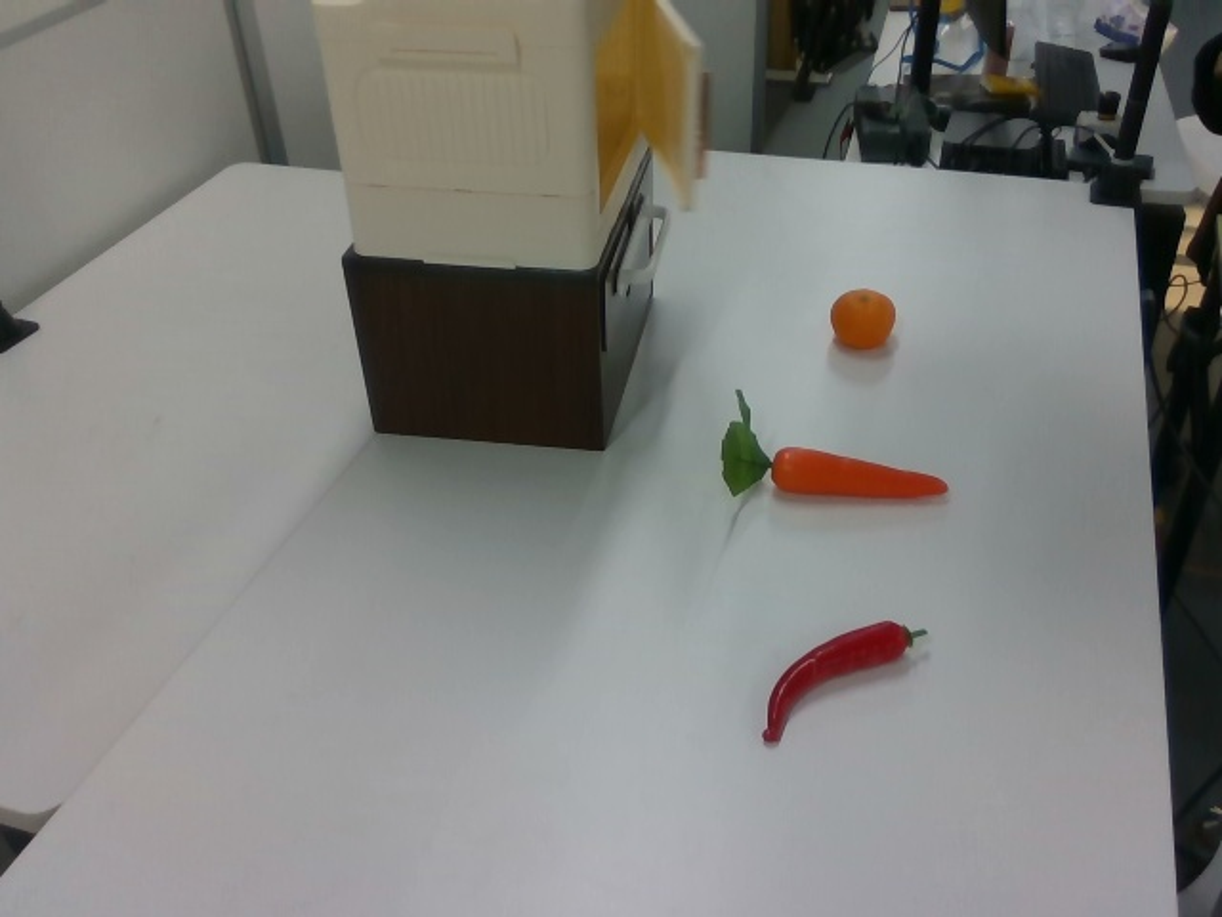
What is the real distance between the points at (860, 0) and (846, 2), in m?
0.017
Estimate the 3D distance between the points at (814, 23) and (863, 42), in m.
0.068
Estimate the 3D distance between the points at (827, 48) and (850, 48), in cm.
4.0
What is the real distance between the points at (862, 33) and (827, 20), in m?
0.041
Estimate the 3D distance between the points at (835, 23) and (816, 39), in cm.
2.7
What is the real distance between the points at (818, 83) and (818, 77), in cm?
0.6
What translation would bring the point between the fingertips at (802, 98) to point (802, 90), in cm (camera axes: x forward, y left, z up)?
-1.6, 0.3, 0.3
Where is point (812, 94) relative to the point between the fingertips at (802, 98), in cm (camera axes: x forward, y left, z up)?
-1.4, -0.8, 0.0
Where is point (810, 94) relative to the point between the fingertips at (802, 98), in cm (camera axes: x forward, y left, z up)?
-1.7, -0.5, -0.1
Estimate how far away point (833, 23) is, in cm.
115.9
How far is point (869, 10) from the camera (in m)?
1.143
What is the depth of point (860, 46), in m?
1.141
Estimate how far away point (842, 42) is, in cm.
118.7
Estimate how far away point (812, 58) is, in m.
1.196
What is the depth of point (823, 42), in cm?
117.4
